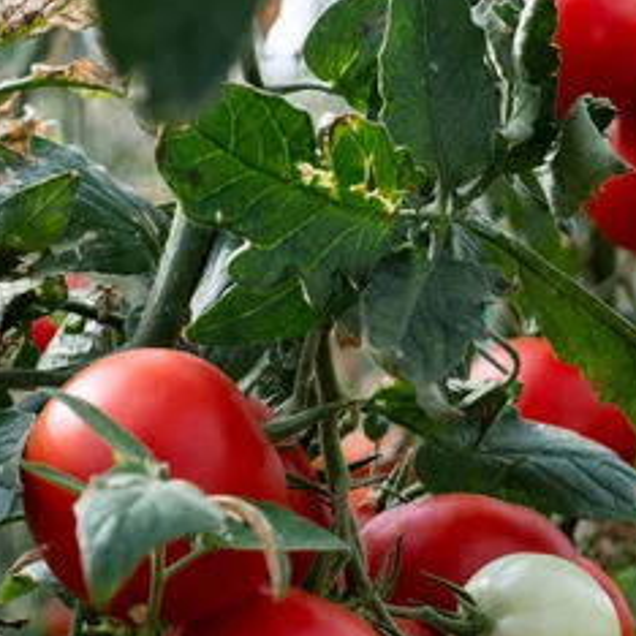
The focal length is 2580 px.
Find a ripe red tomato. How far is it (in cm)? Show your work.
Pixel: (188, 452)
Edge pixels: (120, 351), (199, 615)
Apparent span = sqrt((199 - 120)**2 + (615 - 351)**2) = 276 px
Physical span ~ 7.0 cm
Distance = focal length * physical span / apparent span = 2580 * 7.0 / 276 = 65.4 cm
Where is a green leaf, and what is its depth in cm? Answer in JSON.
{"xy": [623, 381], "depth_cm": 73.3}
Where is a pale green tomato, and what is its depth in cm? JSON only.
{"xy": [553, 615], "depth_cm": 71.1}
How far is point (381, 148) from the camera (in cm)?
68.8
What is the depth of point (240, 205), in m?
0.678
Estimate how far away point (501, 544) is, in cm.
73.2
